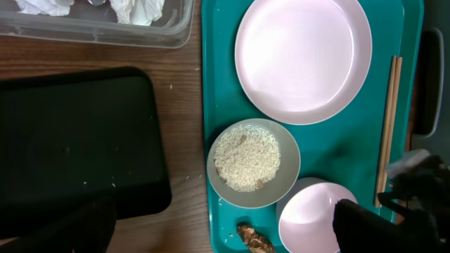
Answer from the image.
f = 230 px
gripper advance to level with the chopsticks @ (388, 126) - 9.5 in
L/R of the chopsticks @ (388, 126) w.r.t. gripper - right
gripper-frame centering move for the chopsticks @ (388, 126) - right 9.8 in, then down 3.2 in
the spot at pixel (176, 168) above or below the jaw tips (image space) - above
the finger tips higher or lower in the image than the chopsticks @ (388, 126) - lower
